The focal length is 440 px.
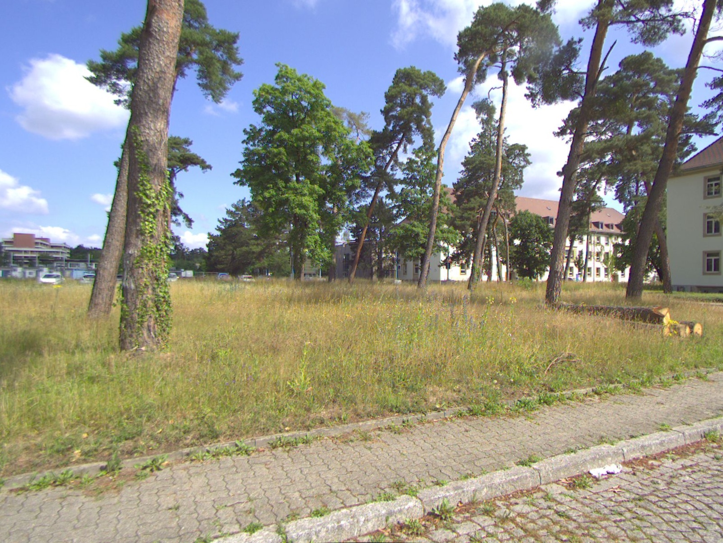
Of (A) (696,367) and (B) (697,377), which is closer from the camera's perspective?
(B) (697,377)

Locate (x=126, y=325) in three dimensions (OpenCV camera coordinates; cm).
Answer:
(-304, 66, 582)

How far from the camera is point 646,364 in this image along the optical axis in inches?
260

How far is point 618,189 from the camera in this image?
62.5 metres

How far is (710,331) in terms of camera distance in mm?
9785

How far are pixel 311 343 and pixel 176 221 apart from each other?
40808 millimetres

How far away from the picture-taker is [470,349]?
6505 mm

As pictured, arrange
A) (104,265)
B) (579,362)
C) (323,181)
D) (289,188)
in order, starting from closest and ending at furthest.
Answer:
1. (579,362)
2. (104,265)
3. (289,188)
4. (323,181)

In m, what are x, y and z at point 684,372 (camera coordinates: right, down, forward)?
(4.92, 1.47, 6.65)

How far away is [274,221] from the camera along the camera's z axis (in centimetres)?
3617

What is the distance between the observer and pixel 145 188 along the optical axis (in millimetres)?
5777

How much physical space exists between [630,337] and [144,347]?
25.1ft

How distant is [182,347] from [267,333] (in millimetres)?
1531

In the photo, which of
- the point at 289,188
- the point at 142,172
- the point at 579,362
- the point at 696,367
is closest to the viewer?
the point at 142,172

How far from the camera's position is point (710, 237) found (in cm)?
4181

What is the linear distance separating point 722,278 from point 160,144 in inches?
1990

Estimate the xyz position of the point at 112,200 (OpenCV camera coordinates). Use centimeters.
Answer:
(-549, -150, 997)

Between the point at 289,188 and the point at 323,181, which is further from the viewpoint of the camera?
the point at 323,181

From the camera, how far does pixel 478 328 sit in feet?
23.9

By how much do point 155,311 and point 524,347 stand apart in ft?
17.0

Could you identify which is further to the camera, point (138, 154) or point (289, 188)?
point (289, 188)

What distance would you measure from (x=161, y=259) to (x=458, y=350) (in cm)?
436

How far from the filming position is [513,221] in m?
76.3
